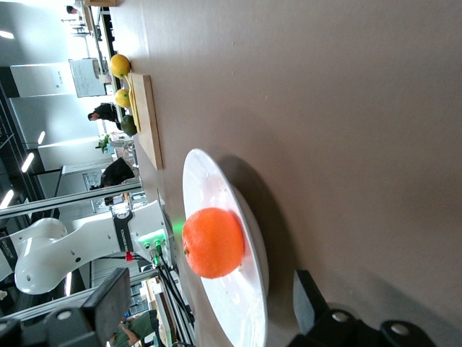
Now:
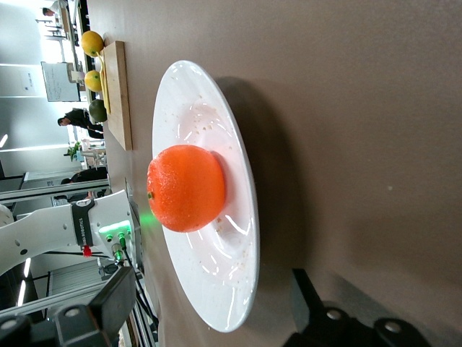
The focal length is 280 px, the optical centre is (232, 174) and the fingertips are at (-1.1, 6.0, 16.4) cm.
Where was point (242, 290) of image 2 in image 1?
[260, 326]
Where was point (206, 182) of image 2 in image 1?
[227, 241]
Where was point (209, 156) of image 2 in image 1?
[229, 217]
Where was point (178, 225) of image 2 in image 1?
[209, 275]
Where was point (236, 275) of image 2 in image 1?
[255, 312]
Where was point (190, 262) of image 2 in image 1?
[219, 291]
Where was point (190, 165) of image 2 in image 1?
[214, 228]
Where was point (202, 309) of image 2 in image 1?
[231, 333]
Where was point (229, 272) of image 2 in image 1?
[250, 307]
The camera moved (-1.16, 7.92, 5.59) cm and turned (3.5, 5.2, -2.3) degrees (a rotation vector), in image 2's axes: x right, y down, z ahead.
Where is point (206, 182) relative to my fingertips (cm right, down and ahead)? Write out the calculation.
Match in image 1: (227, 241)
Lens distortion: small
Corrected for the turn = (227, 241) rotated by (-3.5, -5.2, 2.3) degrees = (198, 259)
Parallax in y = 259 - 182 = 77 px
Pixels from centre = 259 - 174 = 85 px
Depth = (focal length * move down - pixels from centre * move ahead) / parallax = (280 * 7.92 - 85 * 5.59) / 77 = (2217.6 - 475.15) / 77 = 1742.45 / 77 = 22.6 cm
Right of the camera = (x - centre x) * depth / focal length = (206 - 232) * 22.6 / 280 = -2.1 cm
Down from the camera = (y - centre y) * depth / focal length = (182 - 174) * 22.6 / 280 = 0.6 cm
Offset = (right, down, depth) - fingertips = (-2.1, 0.6, 22.6) - (-1.1, 6.0, 16.4) = (-1.0, -5.4, 6.2) cm
If I closed now, would that point be between the fingertips? no
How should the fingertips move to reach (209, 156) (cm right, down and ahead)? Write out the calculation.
Match in image 1: (229, 217)
Lens distortion: small
Corrected for the turn = (229, 217) rotated by (-3.5, -5.2, 2.3) degrees = (201, 234)
Parallax in y = 234 - 156 = 78 px
Pixels from centre = 234 - 174 = 60 px
Depth = (focal length * move down - pixels from centre * move ahead) / parallax = (280 * 7.92 - 60 * 5.59) / 78 = (2217.6 - 335.4) / 78 = 1882.2 / 78 = 24.1 cm
Right of the camera = (x - centre x) * depth / focal length = (209 - 232) * 24.1 / 280 = -2.0 cm
Down from the camera = (y - centre y) * depth / focal length = (156 - 174) * 24.1 / 280 = -1.5 cm
Offset = (right, down, depth) - fingertips = (-2.0, -1.5, 24.1) - (-1.1, 6.0, 16.4) = (-0.9, -7.5, 7.7) cm
If I closed now, would that point be between the fingertips? no
